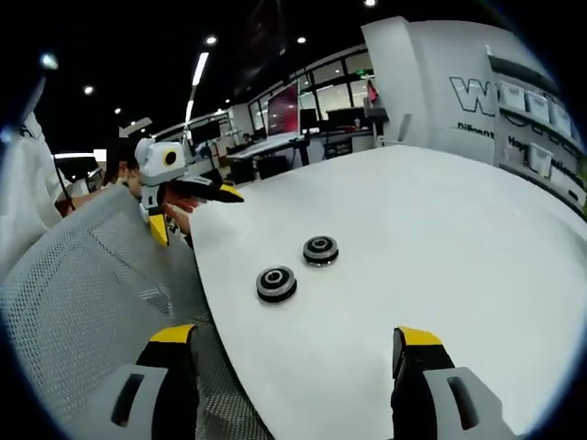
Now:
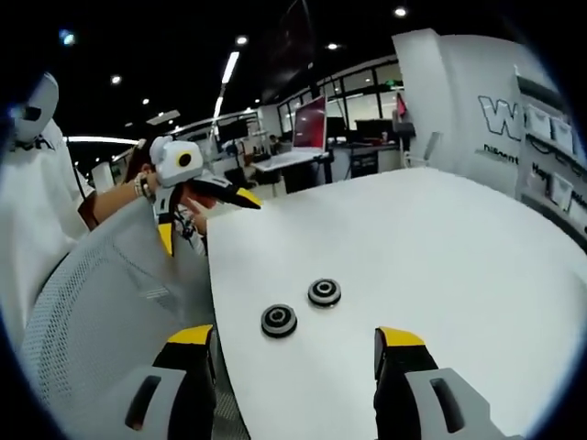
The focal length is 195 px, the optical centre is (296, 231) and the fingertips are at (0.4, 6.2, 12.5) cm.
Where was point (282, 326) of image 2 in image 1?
[279, 287]
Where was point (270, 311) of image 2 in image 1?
[265, 273]
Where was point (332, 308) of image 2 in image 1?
[330, 265]
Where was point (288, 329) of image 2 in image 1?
[287, 290]
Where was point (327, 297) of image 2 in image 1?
[324, 252]
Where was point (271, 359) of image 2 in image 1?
[271, 326]
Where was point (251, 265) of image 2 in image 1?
[239, 240]
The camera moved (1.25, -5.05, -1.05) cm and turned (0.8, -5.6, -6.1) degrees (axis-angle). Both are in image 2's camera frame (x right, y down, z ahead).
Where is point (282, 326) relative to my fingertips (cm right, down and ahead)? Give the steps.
Match in image 1: (279, 287)
Lens distortion: too large to triangulate
Depth ~ 20.3 cm
Right of the camera ~ -1.6 cm
Down from the camera ~ 10.9 cm
Offset = (right, down, depth) - fingertips = (-1.6, 10.9, 20.3) - (0.4, 6.2, 12.5) = (-2.0, 4.7, 7.8) cm
Would closing now pinch that exact spot? no
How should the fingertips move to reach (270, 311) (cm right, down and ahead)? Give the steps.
Match in image 1: (265, 273)
Lens distortion: too large to triangulate
Depth ~ 22.4 cm
Right of the camera ~ -3.2 cm
Down from the camera ~ 9.8 cm
Offset = (right, down, depth) - fingertips = (-3.2, 9.8, 22.4) - (0.4, 6.2, 12.5) = (-3.6, 3.6, 9.9) cm
Would closing now pinch that exact spot? no
